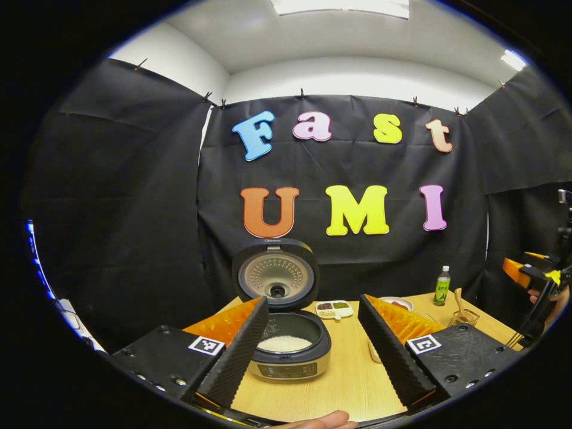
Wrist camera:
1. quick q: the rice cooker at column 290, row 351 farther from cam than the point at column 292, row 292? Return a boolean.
false
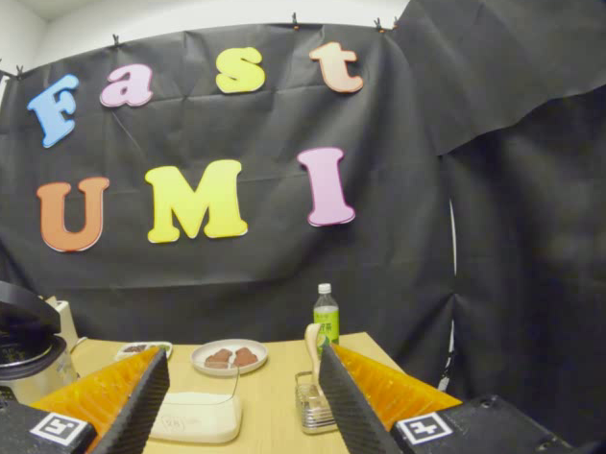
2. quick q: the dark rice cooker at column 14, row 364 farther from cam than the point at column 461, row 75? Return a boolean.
false
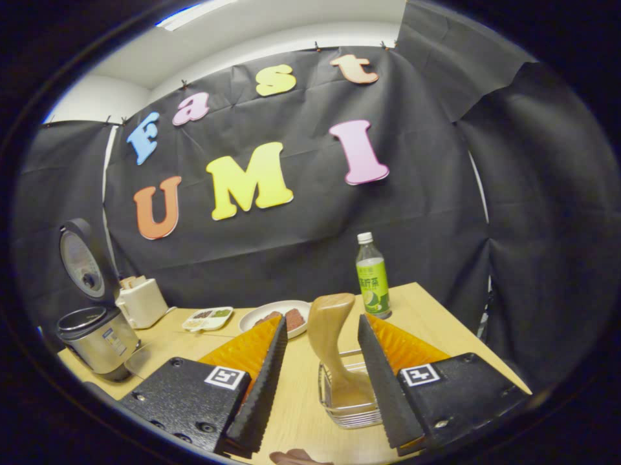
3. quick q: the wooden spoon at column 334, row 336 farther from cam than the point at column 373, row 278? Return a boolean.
false
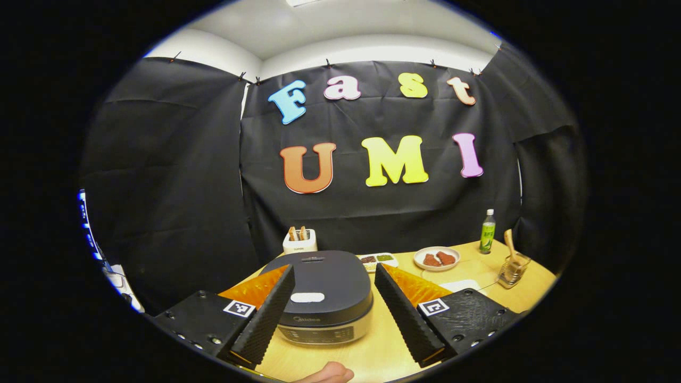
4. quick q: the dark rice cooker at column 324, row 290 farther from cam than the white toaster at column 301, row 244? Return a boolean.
false
